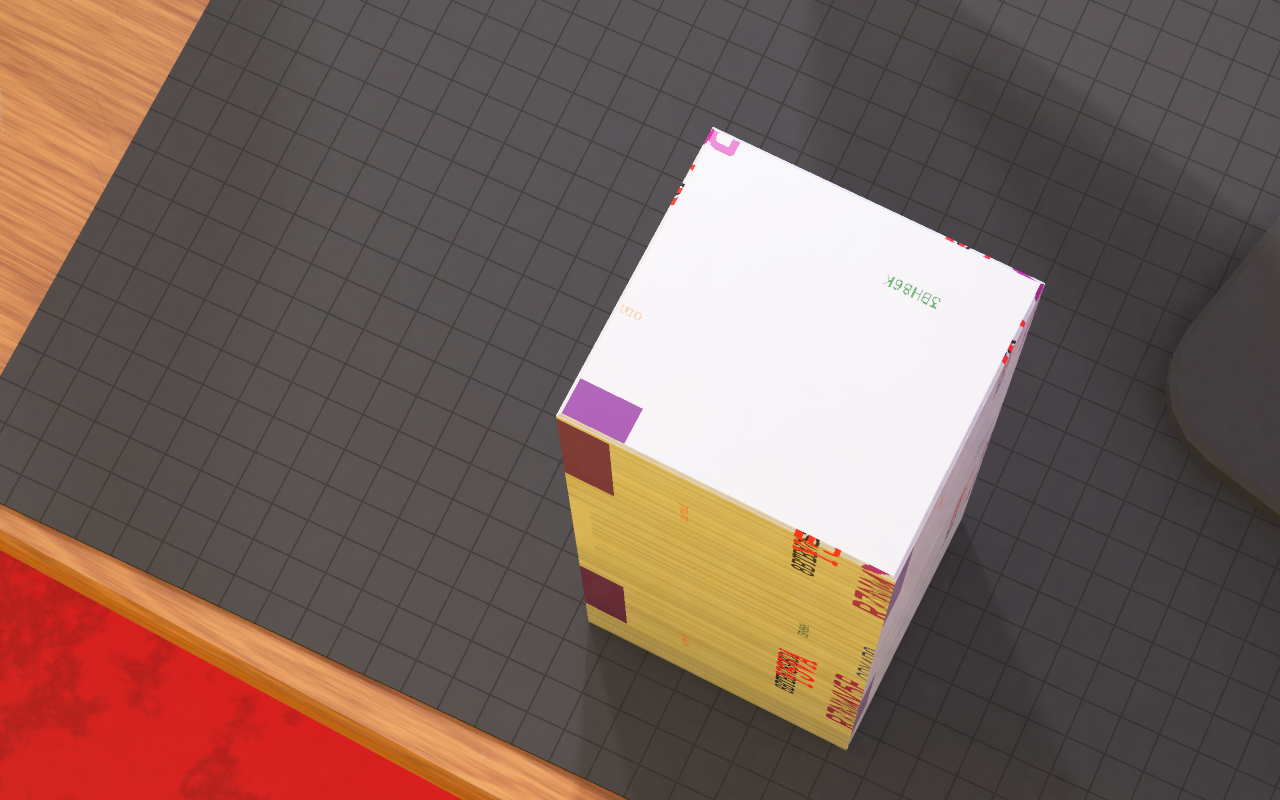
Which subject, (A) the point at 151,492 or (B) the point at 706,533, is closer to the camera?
(B) the point at 706,533

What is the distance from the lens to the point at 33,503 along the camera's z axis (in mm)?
763

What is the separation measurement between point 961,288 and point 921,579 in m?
0.126

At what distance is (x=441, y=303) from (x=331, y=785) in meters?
0.846

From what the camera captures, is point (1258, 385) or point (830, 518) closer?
point (830, 518)

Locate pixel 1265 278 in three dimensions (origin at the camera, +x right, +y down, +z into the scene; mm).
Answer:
(163, -32, 764)

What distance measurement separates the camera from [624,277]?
77.8 cm

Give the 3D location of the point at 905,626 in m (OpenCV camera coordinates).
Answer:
(0.066, 0.056, 0.731)

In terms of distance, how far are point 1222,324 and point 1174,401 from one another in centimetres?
2.4

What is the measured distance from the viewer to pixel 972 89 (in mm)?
792

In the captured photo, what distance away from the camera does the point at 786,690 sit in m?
0.708

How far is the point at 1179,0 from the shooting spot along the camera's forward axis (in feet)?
2.619

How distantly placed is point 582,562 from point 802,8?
7.54 inches

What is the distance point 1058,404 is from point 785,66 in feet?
0.388

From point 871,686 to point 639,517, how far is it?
0.356ft

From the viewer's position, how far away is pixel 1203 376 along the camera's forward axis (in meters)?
0.757

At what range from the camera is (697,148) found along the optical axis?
0.788 m

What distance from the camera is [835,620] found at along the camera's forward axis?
61.5 cm

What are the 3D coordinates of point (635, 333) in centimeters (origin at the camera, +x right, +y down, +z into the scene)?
(-0.1, -1.3, 57.6)

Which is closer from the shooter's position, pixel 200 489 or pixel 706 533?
pixel 706 533

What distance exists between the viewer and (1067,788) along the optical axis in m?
0.737
